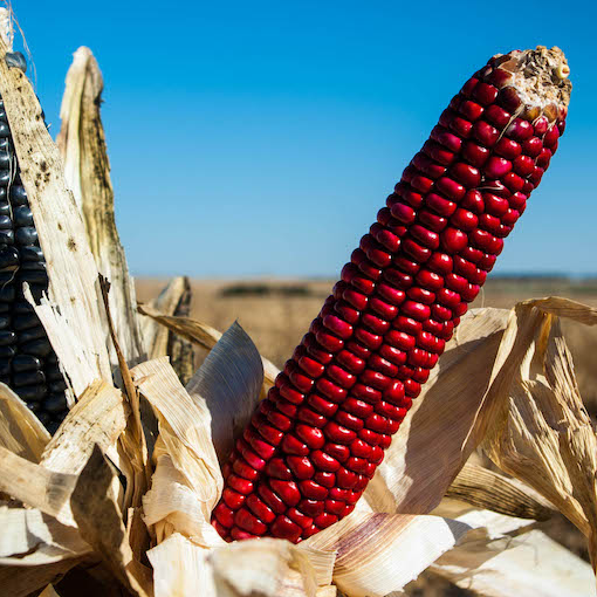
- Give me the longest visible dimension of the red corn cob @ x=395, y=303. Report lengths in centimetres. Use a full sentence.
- Taking its longest dimension, the red corn cob @ x=395, y=303 measures about 18.4 centimetres.
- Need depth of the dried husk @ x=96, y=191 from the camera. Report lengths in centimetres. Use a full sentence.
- The dried husk @ x=96, y=191 lies at roughly 34.0 centimetres from the camera.
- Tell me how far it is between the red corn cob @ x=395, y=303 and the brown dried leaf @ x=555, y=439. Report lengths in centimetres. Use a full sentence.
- The estimated distance from the brown dried leaf @ x=555, y=439 to the red corn cob @ x=395, y=303 is 7.8 centimetres.
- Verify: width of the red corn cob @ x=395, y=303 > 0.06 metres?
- no
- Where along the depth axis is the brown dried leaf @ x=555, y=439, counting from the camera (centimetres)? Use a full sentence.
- The estimated depth of the brown dried leaf @ x=555, y=439 from the camera is 30.7 centimetres.
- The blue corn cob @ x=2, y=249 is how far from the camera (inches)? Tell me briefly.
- The depth of the blue corn cob @ x=2, y=249 is 12.1 inches.
